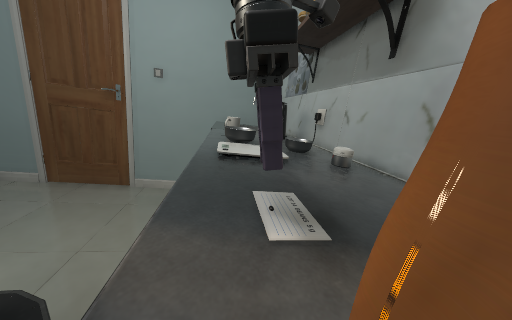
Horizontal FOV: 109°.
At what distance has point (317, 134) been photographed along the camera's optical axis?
1.019 meters

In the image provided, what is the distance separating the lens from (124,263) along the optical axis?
151 millimetres

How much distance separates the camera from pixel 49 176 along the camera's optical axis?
191.8cm

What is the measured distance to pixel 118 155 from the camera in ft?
6.471

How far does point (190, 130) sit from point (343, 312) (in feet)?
6.868

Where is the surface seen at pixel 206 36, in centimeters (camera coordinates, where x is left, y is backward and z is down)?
(49.2, -181.4, -122.8)

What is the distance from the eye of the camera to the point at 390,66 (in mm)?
595

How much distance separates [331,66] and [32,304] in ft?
5.051

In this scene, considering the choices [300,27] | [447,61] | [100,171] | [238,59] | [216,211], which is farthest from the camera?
[100,171]

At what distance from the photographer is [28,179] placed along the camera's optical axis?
6.165 feet

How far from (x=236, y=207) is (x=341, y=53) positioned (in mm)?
933

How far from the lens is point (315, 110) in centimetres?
106.4

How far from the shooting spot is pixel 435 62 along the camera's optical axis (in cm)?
46.6

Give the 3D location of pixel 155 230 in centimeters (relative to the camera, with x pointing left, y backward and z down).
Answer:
(10.7, -19.4, 7.5)

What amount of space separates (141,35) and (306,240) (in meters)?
2.287

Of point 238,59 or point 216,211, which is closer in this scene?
point 238,59

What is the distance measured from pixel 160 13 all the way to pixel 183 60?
424 mm

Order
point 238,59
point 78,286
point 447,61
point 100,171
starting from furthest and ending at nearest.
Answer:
point 100,171
point 78,286
point 447,61
point 238,59

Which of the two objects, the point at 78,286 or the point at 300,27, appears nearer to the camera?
the point at 300,27

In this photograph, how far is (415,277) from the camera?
0.039 m

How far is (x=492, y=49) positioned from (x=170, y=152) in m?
2.253

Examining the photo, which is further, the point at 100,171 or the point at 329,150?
the point at 100,171

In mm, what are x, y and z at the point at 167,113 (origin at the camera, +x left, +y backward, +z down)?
(941, -1940, -494)
